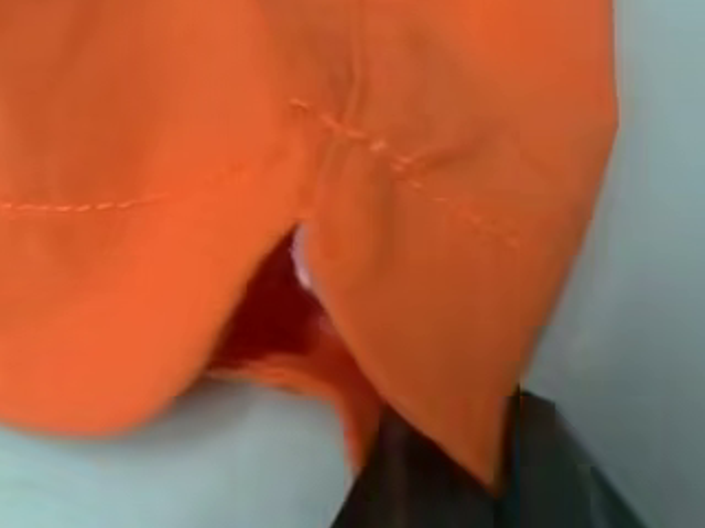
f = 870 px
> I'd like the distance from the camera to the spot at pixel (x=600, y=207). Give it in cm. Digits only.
10.4
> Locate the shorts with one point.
(x=183, y=122)
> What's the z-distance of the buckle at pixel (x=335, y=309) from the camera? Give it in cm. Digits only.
No buckle in this image
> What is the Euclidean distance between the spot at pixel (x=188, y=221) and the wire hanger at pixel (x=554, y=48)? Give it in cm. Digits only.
No wire hanger in this image
